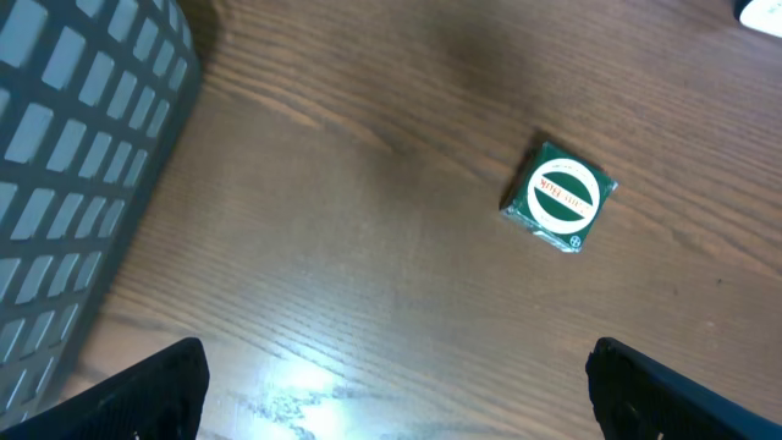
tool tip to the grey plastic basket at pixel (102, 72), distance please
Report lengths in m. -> The grey plastic basket at pixel (102, 72) is 0.209 metres away.
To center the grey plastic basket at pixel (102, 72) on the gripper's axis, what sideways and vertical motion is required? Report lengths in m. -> In the gripper frame, pointing the fingers straight at the grey plastic basket at pixel (102, 72) calls for a shift of 0.147 metres to the left and 0.052 metres up.
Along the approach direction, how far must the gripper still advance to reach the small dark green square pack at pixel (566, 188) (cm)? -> 20.9 centimetres from the fingertips.
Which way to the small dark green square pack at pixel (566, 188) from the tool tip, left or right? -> Easy: right.
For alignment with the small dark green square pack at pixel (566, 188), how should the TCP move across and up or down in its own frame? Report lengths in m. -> To line the gripper up with the small dark green square pack at pixel (566, 188) in its own frame, it should move 0.131 metres to the right and 0.038 metres down.
